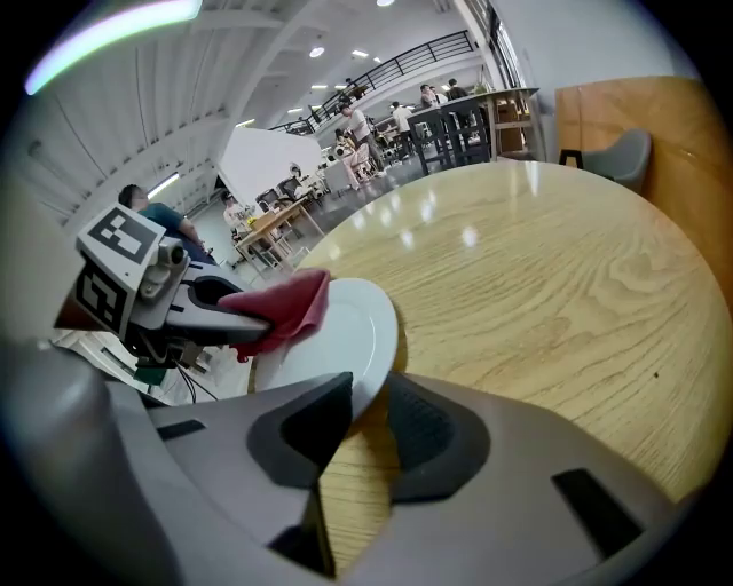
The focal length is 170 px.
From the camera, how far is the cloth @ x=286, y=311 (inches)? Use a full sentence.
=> The cloth @ x=286, y=311 has a depth from the camera of 7.0 inches.
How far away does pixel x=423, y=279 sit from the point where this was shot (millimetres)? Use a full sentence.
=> The camera is separated from pixel x=423, y=279 by 159 millimetres.
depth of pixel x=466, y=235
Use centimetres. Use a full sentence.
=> In this image, the depth of pixel x=466, y=235 is roughly 17.1 centimetres.
